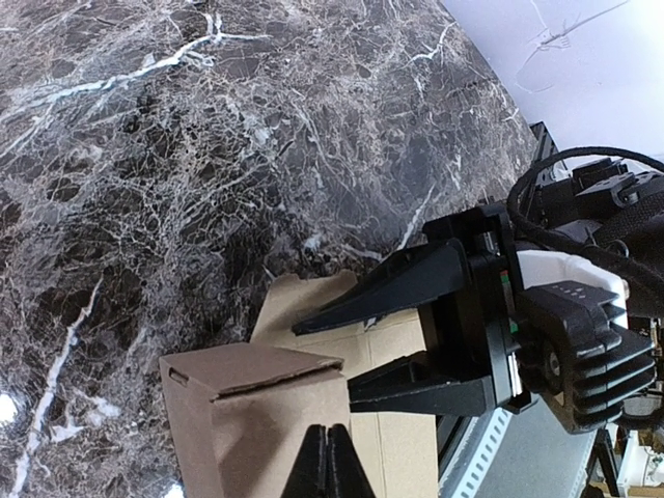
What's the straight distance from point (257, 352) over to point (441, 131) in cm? ~29.3 cm
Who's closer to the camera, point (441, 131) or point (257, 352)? point (257, 352)
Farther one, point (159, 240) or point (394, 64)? point (394, 64)
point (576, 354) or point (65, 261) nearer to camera point (576, 354)
